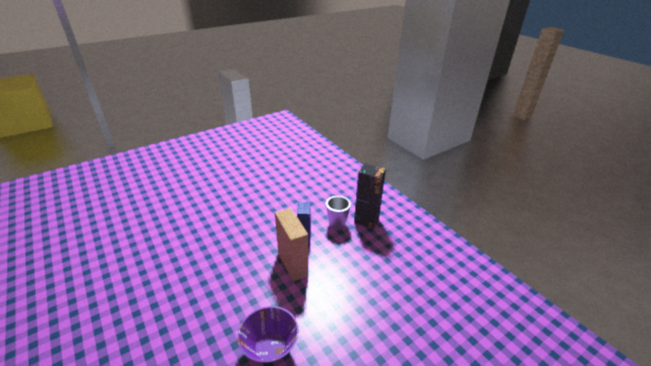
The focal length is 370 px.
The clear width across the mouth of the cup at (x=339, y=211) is 44 millimeters.
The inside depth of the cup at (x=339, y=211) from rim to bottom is 55 millimeters.
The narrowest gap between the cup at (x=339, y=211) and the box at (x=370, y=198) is 11 millimeters.
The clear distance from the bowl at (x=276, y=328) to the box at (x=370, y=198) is 274 millimeters.
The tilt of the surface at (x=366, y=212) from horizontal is 90°.
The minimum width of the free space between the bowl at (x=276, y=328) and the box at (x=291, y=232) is 84 millimeters.
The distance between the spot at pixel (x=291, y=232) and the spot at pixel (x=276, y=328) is 151 millimeters.
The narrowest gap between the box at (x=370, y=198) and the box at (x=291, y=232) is 145 millimeters.
